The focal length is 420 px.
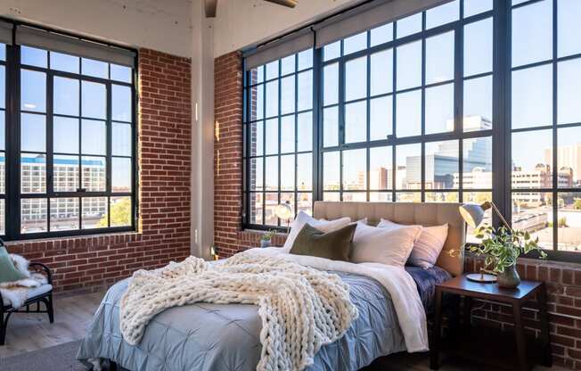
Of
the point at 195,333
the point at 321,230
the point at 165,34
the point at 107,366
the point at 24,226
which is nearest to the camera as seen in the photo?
the point at 195,333

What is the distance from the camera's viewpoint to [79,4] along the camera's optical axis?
5.00 m

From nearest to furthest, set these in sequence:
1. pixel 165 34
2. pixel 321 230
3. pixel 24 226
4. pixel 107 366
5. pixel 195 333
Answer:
pixel 195 333 < pixel 107 366 < pixel 321 230 < pixel 24 226 < pixel 165 34

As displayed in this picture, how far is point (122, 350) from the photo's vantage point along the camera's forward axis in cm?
249

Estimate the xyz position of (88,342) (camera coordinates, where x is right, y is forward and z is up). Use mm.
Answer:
(-1343, 2783, -1046)

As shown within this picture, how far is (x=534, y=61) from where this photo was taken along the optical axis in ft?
10.7

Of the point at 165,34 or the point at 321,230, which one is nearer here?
the point at 321,230

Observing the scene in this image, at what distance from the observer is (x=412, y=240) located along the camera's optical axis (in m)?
3.29

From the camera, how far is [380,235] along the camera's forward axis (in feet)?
11.1

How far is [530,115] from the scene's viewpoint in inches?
129

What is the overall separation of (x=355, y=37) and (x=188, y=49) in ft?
8.55

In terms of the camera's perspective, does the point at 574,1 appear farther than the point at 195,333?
Yes

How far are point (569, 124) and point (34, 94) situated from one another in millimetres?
5326

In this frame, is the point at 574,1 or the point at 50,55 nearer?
the point at 574,1

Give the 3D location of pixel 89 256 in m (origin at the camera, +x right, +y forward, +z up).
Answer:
(-2.43, 5.06, -0.86)

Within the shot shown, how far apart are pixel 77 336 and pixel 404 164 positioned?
331 centimetres

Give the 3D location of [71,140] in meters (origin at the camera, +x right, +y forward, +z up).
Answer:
(-2.65, 5.06, 0.54)

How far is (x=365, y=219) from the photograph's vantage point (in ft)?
12.9

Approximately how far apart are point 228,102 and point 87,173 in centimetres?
202

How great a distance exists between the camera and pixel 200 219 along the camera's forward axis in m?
5.86

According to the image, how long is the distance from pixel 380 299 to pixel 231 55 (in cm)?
417

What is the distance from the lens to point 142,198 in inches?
216

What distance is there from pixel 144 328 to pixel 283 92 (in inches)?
143
